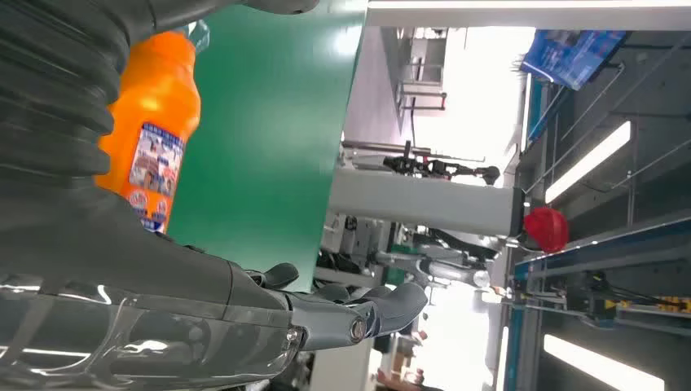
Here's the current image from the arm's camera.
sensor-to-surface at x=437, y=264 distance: 1.85 m
